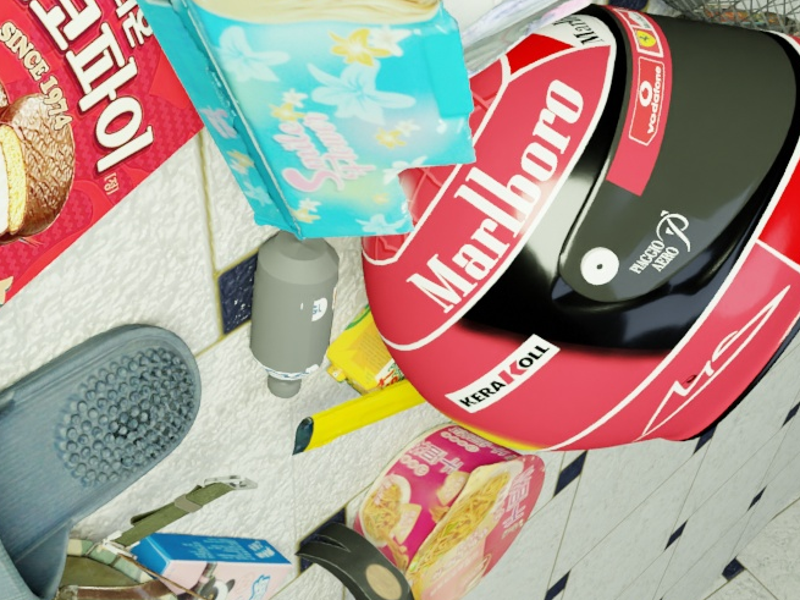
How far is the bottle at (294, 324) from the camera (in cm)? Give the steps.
Endpoints: (300, 240), (281, 398)
True size ≈ 9.0 cm
Apparent size = sqrt((300 - 281)^2 + (398 - 240)^2) = 159 px
Focal length ≈ 1120 px
Depth = focal length * true size / apparent size = 1120 * 9.0 / 159 = 63.4 cm
